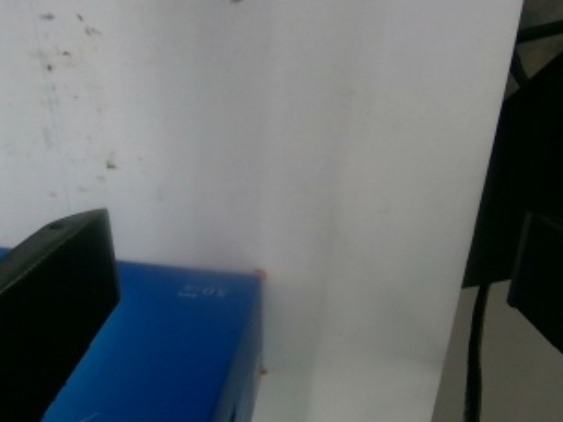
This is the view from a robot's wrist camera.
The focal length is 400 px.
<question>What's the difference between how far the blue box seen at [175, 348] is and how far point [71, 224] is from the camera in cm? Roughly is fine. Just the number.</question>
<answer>14</answer>
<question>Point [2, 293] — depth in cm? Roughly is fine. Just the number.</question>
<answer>6</answer>
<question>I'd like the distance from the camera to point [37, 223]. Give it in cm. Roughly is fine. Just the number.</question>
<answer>31</answer>
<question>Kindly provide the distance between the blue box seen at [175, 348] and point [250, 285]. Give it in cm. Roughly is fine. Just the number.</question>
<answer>8</answer>
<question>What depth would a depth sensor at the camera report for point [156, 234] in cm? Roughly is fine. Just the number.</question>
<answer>30</answer>
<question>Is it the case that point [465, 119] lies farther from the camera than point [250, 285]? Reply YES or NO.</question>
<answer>NO</answer>
